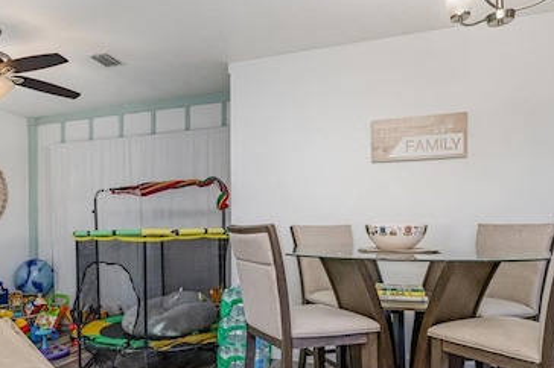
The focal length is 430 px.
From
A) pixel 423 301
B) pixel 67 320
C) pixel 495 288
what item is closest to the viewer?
pixel 423 301

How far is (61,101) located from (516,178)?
4141mm

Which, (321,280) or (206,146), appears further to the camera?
(206,146)

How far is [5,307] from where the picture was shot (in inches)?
145

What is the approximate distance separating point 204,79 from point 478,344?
3.19m

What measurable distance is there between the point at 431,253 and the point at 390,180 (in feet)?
4.12

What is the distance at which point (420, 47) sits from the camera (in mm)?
3430

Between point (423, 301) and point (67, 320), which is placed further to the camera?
point (67, 320)

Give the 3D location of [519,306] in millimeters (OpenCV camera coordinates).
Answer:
(1317, 698, 2576)

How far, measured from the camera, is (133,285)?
3.11 meters

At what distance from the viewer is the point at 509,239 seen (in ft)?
9.22

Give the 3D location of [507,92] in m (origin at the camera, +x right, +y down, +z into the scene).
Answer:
(1.51, -0.59, 3.29)

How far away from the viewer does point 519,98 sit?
3.27 meters

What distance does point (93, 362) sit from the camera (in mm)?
3110

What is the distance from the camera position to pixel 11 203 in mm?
4569

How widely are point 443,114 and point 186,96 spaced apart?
2.46 m

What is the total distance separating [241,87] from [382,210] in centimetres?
153

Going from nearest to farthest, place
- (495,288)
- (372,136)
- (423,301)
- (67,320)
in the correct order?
(423,301) < (495,288) < (372,136) < (67,320)

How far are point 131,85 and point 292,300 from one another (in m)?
2.52

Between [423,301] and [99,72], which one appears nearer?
[423,301]

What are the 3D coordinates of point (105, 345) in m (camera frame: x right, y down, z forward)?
(-1.24, 1.17, 2.84)

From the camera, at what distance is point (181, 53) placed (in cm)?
348

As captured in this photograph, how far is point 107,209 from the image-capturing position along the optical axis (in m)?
4.58
